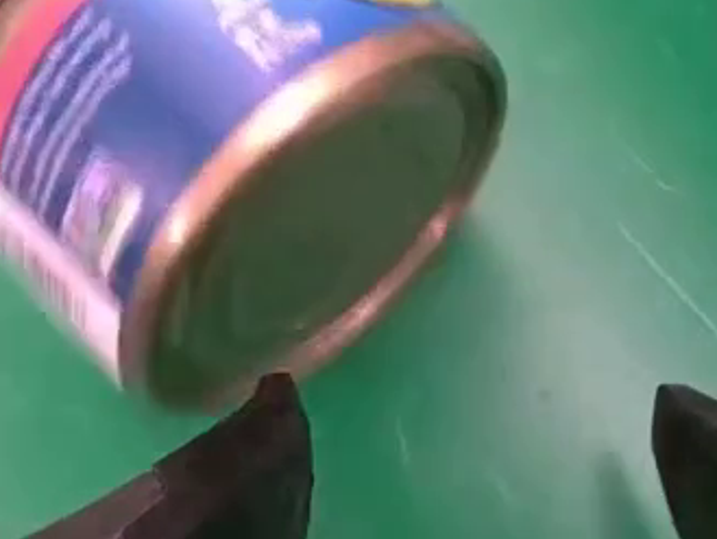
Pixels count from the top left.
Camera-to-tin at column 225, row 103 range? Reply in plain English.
The tin sits 9.4cm from the camera.
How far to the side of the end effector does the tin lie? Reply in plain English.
Relative to the jaws, the side-to-side position of the tin is 3.7cm left.
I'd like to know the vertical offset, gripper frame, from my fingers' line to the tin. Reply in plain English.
In gripper coordinates, the vertical delta from the gripper's pointing axis to the tin is 4.6cm up.
